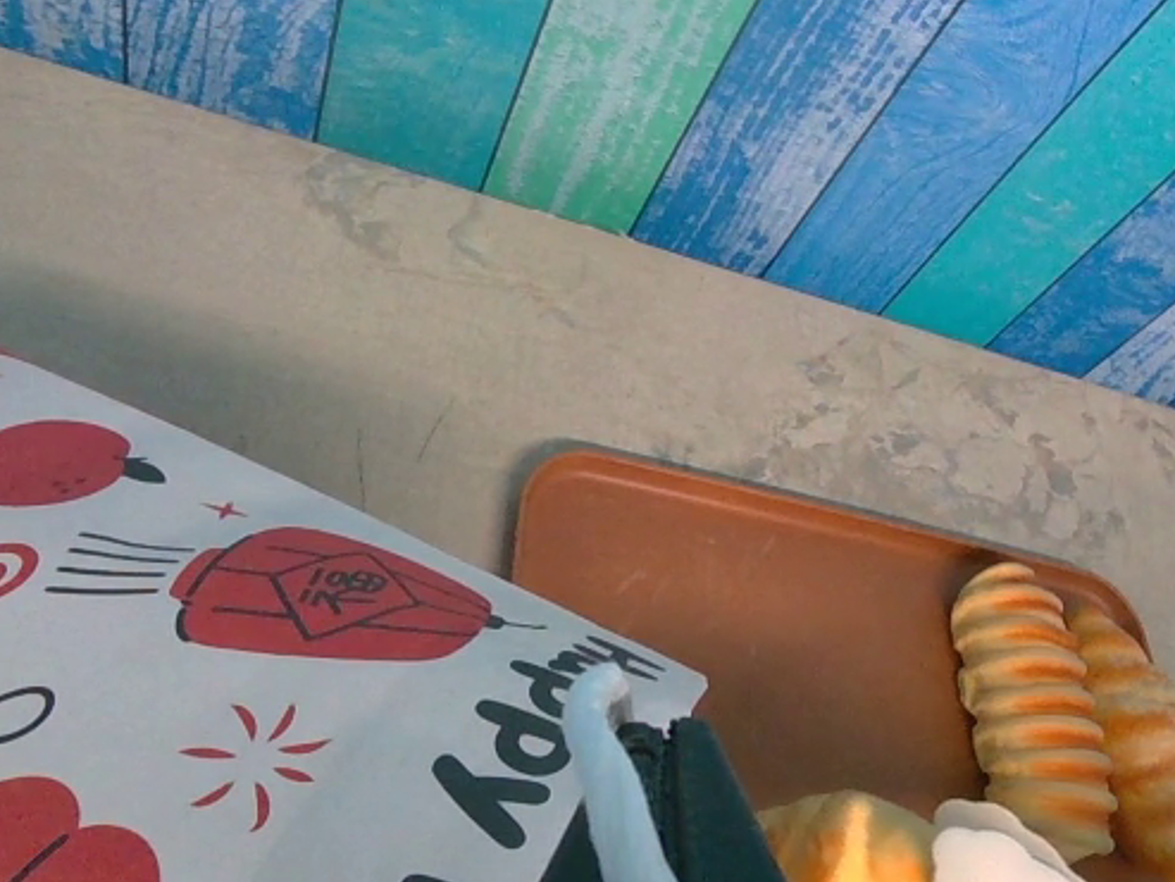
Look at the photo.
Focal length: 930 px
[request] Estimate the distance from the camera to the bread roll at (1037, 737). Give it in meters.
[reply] Close to 0.435 metres.
